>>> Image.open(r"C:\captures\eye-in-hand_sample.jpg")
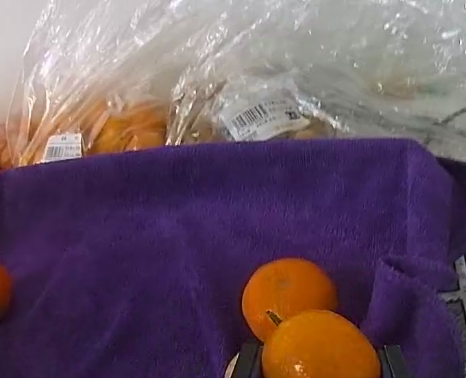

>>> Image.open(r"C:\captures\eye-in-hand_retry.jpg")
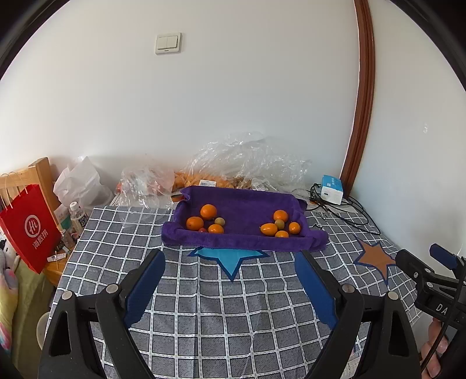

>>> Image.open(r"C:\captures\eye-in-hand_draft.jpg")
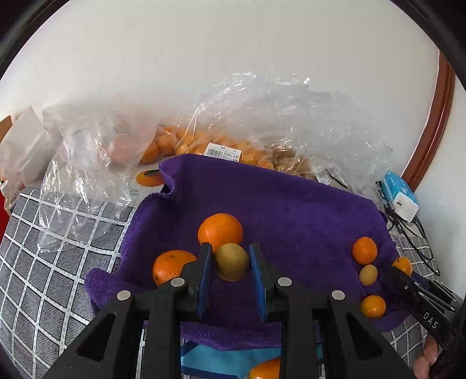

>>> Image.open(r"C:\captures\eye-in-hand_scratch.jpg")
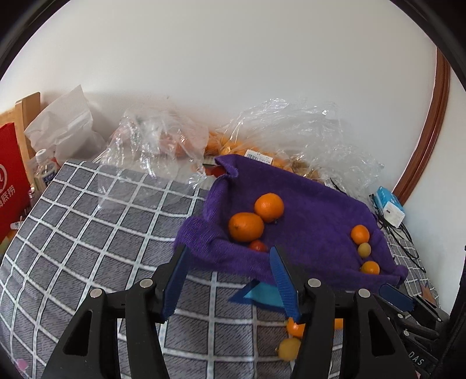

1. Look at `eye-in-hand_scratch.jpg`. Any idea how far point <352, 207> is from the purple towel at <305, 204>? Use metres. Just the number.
0.132
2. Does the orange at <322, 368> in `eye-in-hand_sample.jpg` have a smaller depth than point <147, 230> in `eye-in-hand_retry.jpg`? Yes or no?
Yes.
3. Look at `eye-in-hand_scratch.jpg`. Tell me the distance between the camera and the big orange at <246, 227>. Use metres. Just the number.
0.195
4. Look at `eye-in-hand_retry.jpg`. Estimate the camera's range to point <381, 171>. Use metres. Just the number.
0.521
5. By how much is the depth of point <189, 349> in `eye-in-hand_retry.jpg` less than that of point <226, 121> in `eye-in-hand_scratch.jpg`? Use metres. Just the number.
0.207
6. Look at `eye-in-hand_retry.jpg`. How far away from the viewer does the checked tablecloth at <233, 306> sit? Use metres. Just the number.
0.279
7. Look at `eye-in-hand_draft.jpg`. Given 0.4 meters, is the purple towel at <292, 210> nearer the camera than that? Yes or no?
Yes.
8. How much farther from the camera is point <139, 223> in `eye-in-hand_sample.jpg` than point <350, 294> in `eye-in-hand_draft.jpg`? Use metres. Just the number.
0.115
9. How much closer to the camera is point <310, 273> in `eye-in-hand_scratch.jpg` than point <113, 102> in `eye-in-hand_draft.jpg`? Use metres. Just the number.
0.118
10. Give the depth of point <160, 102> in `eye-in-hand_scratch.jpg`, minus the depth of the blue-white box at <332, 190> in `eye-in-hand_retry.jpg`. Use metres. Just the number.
-0.212
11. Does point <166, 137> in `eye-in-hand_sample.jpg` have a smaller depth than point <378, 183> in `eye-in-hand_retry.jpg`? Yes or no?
Yes.
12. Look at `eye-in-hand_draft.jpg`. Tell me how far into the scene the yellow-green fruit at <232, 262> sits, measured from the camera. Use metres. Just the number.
0.102
